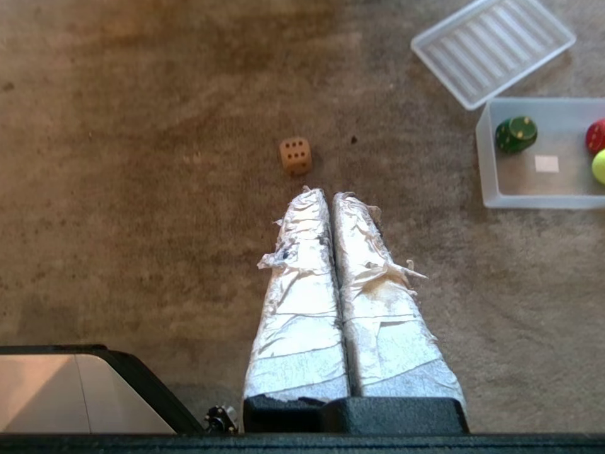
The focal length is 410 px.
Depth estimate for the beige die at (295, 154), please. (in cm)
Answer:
70.6
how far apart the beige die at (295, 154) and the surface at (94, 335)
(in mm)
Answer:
459
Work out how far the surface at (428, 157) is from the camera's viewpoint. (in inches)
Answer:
29.5
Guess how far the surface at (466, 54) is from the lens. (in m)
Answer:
0.805
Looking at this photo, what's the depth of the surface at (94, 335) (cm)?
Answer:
67.7
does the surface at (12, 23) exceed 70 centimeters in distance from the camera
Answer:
Yep.
